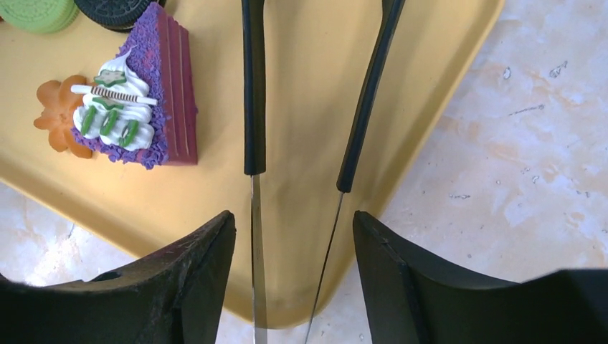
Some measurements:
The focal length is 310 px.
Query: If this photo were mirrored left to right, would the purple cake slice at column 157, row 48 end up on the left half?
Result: No
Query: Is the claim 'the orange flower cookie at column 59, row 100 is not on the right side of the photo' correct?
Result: Yes
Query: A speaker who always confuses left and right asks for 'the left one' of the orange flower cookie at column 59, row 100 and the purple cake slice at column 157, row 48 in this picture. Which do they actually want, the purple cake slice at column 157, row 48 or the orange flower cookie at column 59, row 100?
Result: The purple cake slice
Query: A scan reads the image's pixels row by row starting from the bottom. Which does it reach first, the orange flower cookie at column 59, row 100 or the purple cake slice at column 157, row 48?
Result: The orange flower cookie
